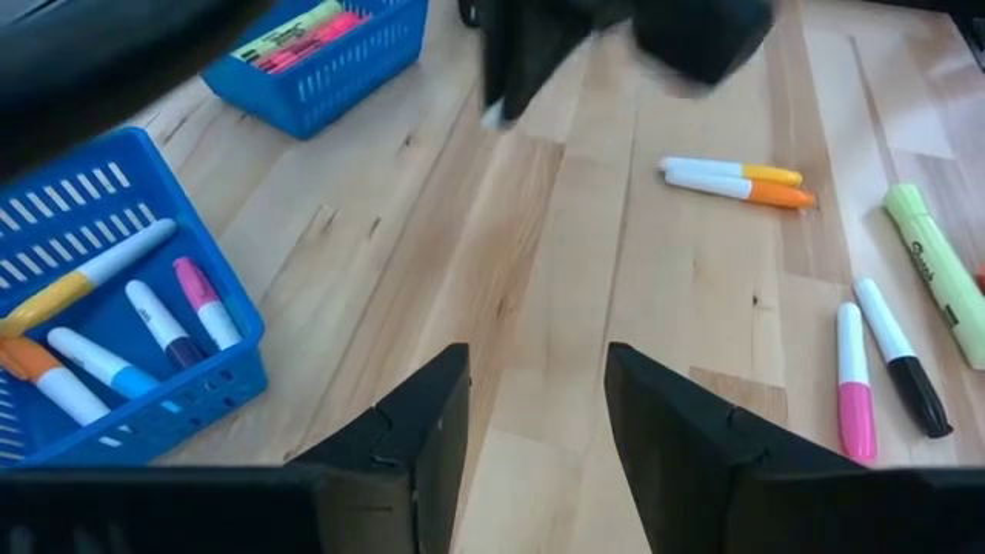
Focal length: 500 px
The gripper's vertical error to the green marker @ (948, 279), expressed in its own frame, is 33 millimeters down.
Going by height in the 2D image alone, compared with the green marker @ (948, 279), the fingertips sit lower.
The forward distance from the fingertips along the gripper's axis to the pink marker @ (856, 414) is 92 millimeters.
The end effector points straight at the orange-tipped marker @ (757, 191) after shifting 150 millimeters to the right and 4 millimeters up.
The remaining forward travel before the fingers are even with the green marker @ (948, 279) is 153 millimeters.
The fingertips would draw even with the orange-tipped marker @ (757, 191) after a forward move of 208 millimeters.
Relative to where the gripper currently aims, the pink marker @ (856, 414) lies 152 millimeters to the right and 77 millimeters down.
